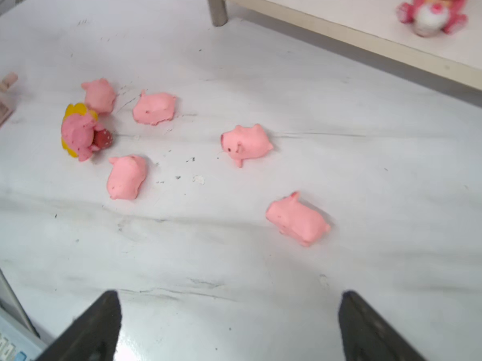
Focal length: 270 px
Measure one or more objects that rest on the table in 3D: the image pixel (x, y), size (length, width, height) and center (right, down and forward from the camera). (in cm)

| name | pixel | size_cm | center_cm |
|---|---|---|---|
| pink plastic toy | [241, 143] | [4.4, 2.4, 3.0] | [0.6, -3.2, 26.3] |
| pink plastic toy | [128, 173] | [3.7, 3.1, 2.6] | [-10.9, 0.0, 26.4] |
| pink and yellow figurine | [82, 135] | [6.0, 4.5, 4.2] | [-17.5, -5.0, 28.6] |
| pink plastic toy | [152, 109] | [4.5, 2.3, 2.9] | [-9.4, -7.3, 29.4] |

